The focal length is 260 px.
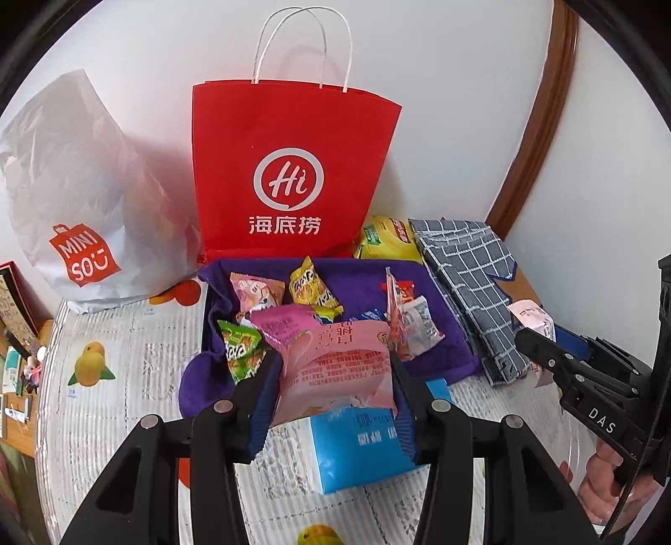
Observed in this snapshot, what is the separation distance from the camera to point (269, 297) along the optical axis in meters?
0.285

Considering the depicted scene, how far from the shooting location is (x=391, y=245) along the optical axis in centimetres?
42.9

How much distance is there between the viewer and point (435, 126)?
384 millimetres

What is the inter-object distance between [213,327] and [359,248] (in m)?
0.253

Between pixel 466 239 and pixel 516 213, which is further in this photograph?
pixel 516 213

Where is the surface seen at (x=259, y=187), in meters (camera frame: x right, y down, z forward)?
(-0.084, -0.123, 0.278)

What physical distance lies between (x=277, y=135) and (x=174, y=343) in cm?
27.1

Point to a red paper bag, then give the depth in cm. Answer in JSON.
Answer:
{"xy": [289, 176], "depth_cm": 27.7}

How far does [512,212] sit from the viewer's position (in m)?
0.543

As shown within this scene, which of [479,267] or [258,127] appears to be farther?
[479,267]

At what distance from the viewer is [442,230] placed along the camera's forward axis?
473 mm

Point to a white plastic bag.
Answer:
[79,201]

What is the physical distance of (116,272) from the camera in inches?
9.20

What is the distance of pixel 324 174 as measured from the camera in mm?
285

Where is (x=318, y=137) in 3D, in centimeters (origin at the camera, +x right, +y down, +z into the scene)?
(-1.3, -16.9, 24.6)

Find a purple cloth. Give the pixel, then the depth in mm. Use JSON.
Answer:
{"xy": [357, 281], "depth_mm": 397}

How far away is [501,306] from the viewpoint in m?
0.412

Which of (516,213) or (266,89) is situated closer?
(266,89)

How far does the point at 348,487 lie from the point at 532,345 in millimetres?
177

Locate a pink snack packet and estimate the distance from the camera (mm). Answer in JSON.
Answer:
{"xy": [339, 372], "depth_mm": 100}

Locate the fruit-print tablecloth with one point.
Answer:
[117,398]

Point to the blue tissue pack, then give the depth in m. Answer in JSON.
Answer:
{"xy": [360, 449], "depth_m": 0.186}

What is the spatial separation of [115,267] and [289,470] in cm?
29.9
